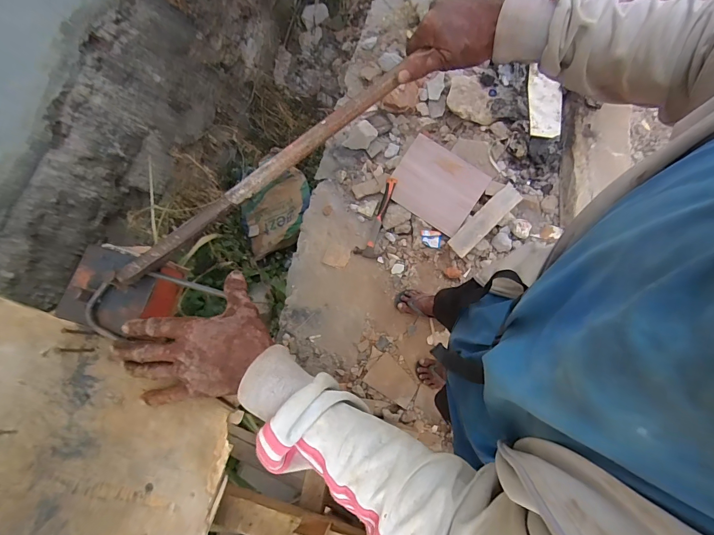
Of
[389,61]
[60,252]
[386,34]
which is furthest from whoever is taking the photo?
[386,34]

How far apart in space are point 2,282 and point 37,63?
2.143ft

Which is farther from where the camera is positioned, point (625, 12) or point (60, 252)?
point (60, 252)

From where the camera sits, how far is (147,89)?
57.58 inches

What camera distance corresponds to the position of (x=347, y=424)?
0.33 metres

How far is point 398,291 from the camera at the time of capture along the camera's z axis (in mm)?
1478

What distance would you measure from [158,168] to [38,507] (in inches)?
54.24

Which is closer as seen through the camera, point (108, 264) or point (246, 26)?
point (108, 264)

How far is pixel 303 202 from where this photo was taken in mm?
1887

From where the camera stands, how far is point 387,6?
1.78 metres

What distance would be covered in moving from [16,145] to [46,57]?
282 millimetres

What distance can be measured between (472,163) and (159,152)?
1238 millimetres

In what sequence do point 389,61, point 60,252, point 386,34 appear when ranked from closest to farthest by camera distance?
point 60,252
point 389,61
point 386,34

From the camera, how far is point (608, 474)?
160 mm

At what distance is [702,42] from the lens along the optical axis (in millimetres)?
332

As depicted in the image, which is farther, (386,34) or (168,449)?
(386,34)

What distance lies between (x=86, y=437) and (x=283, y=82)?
7.125ft

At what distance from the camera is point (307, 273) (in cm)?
151.1

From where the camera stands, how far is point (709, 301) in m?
0.15

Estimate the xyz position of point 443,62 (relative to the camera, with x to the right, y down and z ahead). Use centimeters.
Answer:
(10.4, -24.1, 43.8)

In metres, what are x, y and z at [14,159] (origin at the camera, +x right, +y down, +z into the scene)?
(-0.989, -0.312, 1.167)

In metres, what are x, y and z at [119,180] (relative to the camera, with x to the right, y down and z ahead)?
(-0.845, -0.310, 1.411)

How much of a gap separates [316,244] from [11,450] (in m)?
1.18
